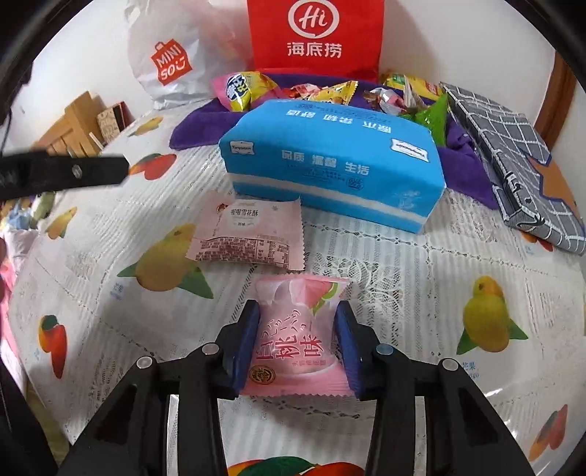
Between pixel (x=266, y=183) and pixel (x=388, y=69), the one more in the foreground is pixel (x=266, y=183).
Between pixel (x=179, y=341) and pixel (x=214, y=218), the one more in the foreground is pixel (x=179, y=341).
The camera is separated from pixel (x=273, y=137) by 0.135 m.
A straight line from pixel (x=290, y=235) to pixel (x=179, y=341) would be 0.097 m long.
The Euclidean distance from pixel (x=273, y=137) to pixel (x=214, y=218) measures 0.068 m.
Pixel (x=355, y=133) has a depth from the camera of 0.132 m.
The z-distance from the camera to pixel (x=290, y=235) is 0.144 m.
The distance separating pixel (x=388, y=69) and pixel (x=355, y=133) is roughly 0.395 m.
